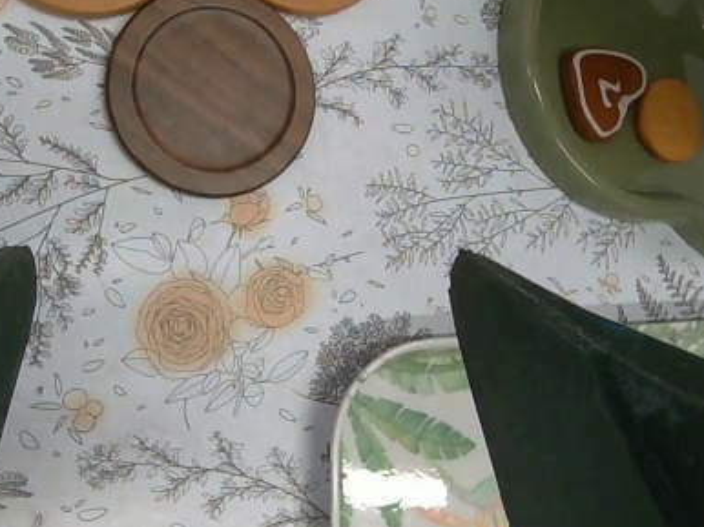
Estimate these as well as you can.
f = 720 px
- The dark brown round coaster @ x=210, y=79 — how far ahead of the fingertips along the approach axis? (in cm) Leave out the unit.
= 14.3
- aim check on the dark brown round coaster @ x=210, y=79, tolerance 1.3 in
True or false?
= false
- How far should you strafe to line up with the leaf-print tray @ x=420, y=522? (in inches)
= right: 3.0
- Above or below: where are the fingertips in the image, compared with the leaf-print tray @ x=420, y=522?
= above
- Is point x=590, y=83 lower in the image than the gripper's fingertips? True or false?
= false
